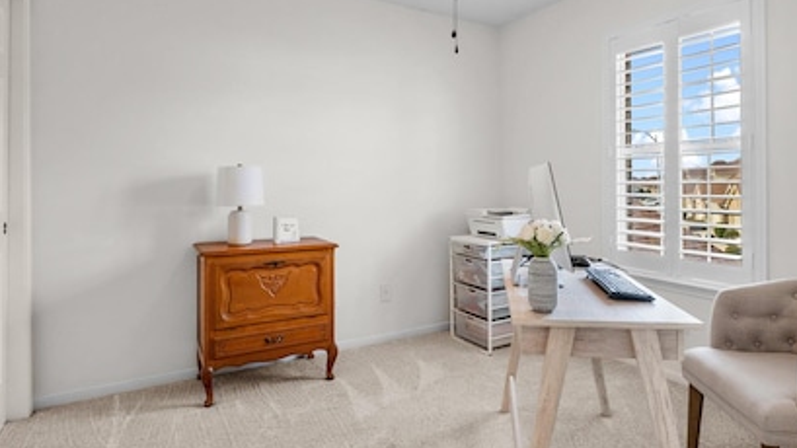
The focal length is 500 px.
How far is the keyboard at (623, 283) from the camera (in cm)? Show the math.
Opposite edges: (592, 263), (646, 302)
Actual span ≈ 26.7 cm
Apparent span = √((646 - 592)² + (302 - 263)²) = 67 px
Distance from the camera = focal length × actual span / apparent span = 500 × 26.7 / 67 = 199.3 cm
